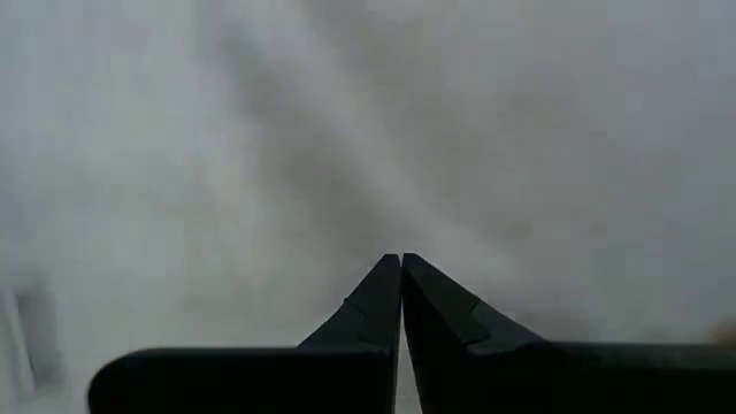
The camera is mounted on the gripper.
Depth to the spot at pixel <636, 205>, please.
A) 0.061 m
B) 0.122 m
B)
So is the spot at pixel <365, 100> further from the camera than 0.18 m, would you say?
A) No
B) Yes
A)
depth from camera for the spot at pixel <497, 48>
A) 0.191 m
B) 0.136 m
B)
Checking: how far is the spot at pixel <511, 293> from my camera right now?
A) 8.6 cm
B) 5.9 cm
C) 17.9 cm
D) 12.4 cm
D)
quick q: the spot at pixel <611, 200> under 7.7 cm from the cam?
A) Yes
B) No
B)
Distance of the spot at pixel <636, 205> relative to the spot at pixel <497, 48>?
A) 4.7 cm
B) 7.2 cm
B)
